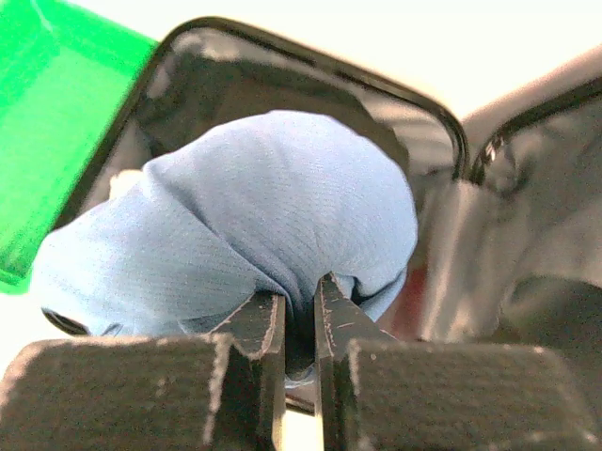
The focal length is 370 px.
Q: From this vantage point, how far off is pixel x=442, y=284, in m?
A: about 0.415 meters
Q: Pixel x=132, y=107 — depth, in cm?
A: about 41.6 centimeters
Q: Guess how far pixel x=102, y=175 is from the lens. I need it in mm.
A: about 397 millimeters
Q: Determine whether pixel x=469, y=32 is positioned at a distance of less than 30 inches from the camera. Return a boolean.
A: true
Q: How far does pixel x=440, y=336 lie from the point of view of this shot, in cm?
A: about 40.0 centimeters
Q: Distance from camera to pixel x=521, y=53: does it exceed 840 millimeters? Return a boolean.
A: false
